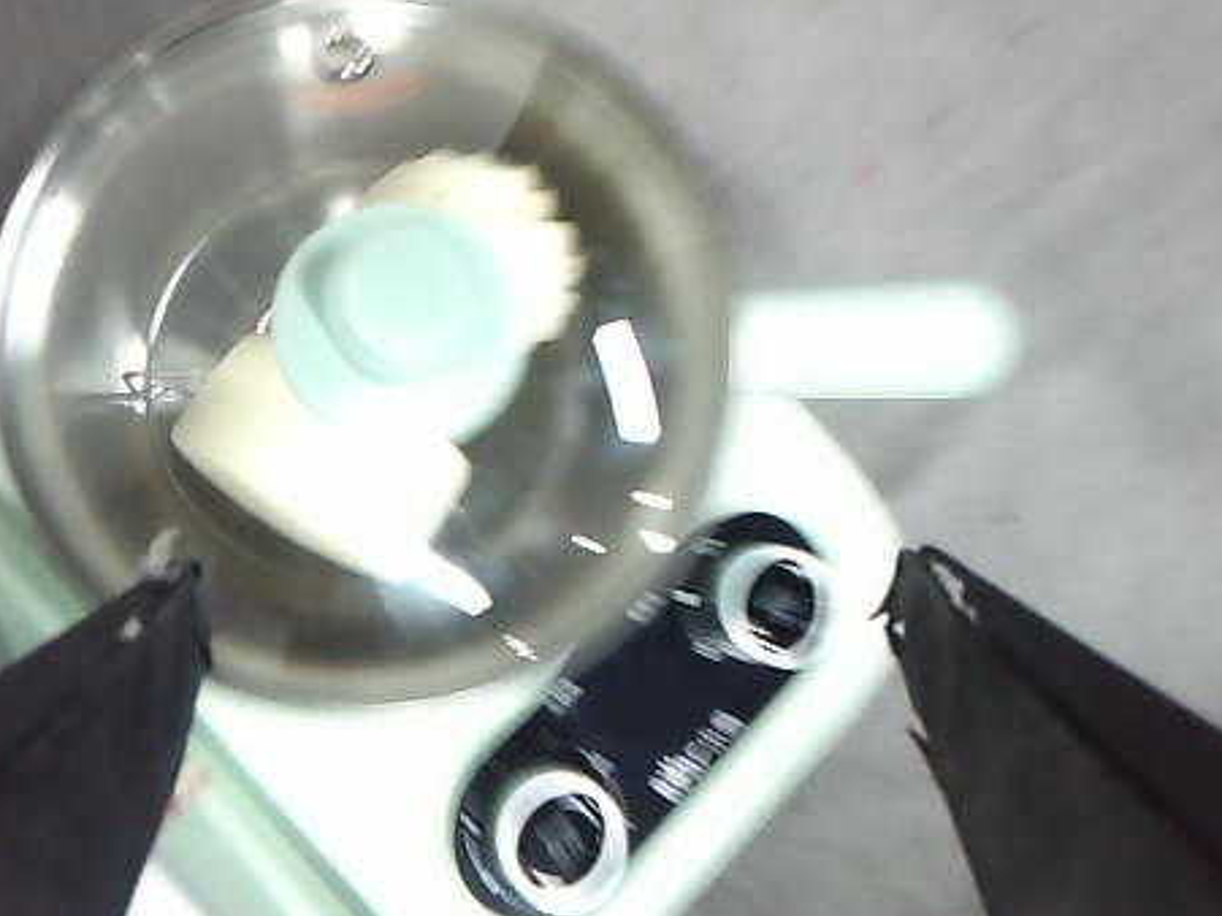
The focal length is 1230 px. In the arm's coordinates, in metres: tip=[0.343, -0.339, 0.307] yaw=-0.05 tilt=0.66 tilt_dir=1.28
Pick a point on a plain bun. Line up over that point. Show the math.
Plain bun: pixel (321, 459)
Where the gripper would land: (441, 625)
Gap right in the picture ≈ -0.027 m
Gap up in the picture ≈ 0.035 m
Picture right, in the arm's axes = (cos(yaw), sin(yaw)) = (cos(-0.05), sin(-0.05)) = (0.999, -0.050)
Picture up, in the arm's axes = (-sin(yaw), cos(yaw)) = (0.050, 0.999)
Move = gap right × picture right + gap up × picture up = -0.027 × (0.999, -0.050) + 0.035 × (0.050, 0.999) = (-0.025, 0.036) m
Goal = tip + move = (0.343, -0.339) + (-0.025, 0.036) = (0.318, -0.303) m
Distance to move = √((-0.025)² + 0.036²) = 0.044 m
Lined up before moving (within 0.02 m)? 0.044 ≥ 0.02, so no
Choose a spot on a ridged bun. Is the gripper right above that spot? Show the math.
Ridged bun: pixel (529, 226)
Where the gripper would land: (441, 625)
Gap right in the picture ≈ 0.017 m
Gap up in the picture ≈ 0.085 m
Picture right, in the arm's axes = (cos(yaw), sin(yaw)) = (cos(-0.05), sin(-0.05)) = (0.999, -0.050)
Picture up, in the arm's axes = (-sin(yaw), cos(yaw)) = (0.050, 0.999)
Move = gap right × picture right + gap up × picture up = 0.017 × (0.999, -0.050) + 0.085 × (0.050, 0.999) = (0.021, 0.084) m
Goal = tip + move = (0.343, -0.339) + (0.021, 0.084) = (0.364, -0.255) m
Distance to move = √(0.021² + 0.084²) = 0.087 m
Lined up (within 0.02 m)? 0.087 ≥ 0.02, so no
